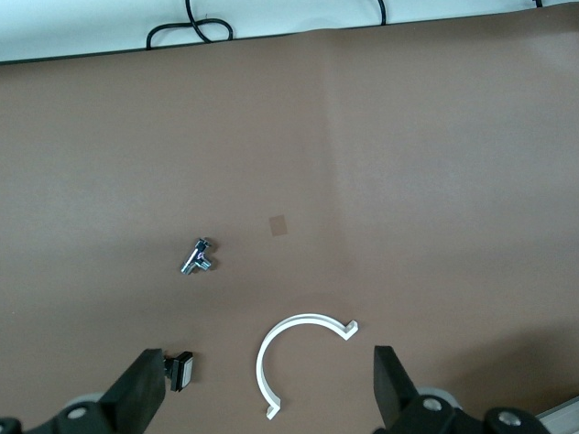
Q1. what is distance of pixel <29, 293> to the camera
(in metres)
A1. 0.56 m

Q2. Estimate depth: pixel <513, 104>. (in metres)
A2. 0.53 m

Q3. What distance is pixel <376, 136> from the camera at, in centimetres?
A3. 54 cm

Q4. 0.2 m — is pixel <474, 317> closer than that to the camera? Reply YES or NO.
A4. NO

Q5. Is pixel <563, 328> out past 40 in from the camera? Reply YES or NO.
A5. NO

